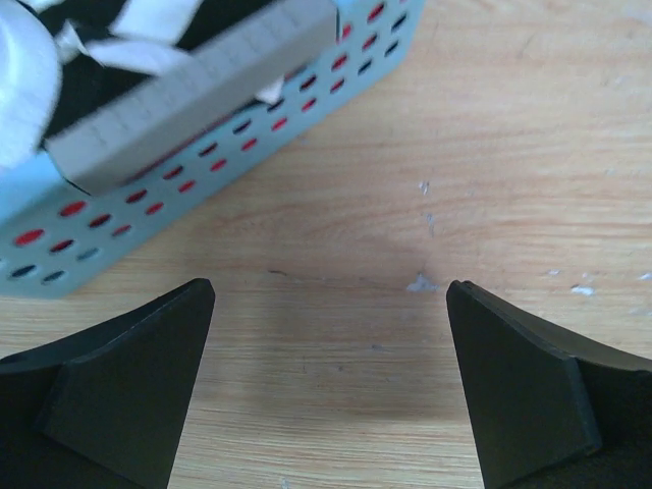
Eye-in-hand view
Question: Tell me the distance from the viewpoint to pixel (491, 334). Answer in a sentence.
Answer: The depth is 4.2 inches.

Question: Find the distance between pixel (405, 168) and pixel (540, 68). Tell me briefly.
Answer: Just about 3.4 inches.

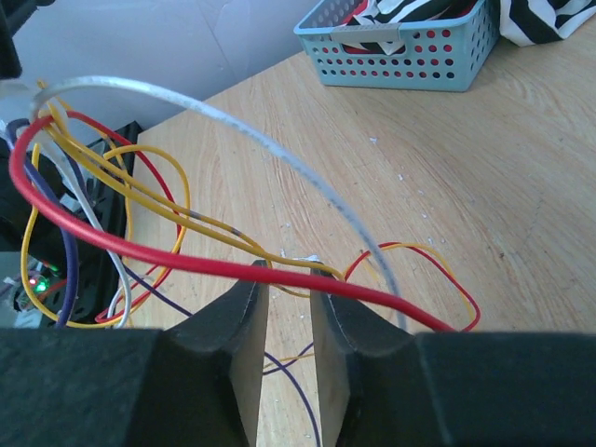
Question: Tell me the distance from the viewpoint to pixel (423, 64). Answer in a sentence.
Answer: The depth is 15.0 inches.

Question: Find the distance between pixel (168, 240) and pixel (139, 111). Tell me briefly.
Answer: Just about 14.5 inches.

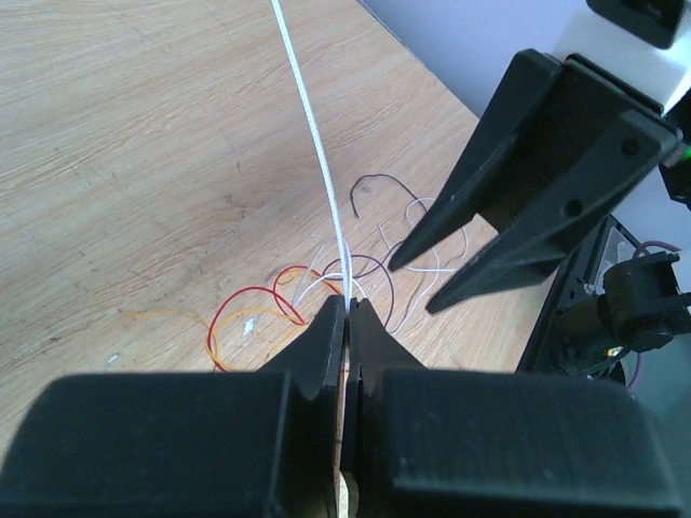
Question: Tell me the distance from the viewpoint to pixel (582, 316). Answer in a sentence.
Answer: The depth is 19.8 inches.

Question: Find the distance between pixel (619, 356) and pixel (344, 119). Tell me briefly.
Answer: Just about 18.9 inches.

